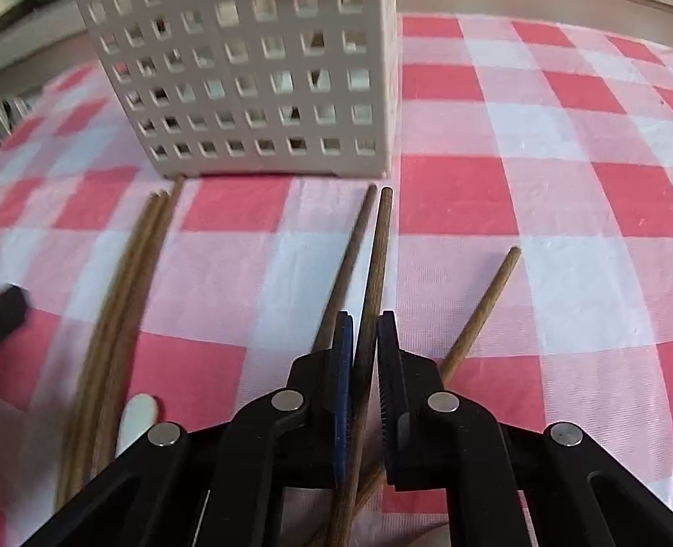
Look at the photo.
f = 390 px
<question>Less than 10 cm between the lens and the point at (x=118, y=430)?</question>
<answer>No</answer>
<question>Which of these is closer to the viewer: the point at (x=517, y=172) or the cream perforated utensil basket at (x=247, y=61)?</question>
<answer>The cream perforated utensil basket at (x=247, y=61)</answer>
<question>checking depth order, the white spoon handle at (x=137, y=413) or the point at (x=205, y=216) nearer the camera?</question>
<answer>The white spoon handle at (x=137, y=413)</answer>
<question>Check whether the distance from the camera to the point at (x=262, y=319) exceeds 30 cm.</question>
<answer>No</answer>
